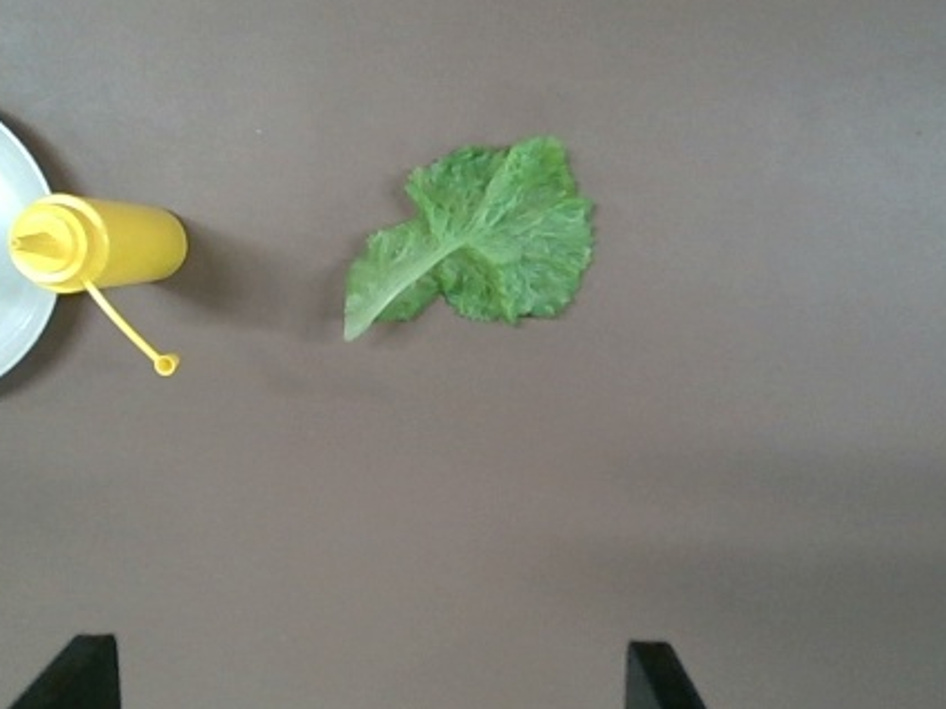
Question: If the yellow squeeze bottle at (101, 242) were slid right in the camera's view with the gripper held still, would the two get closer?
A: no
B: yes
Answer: B

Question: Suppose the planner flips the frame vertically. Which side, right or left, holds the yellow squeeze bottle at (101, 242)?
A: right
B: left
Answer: B

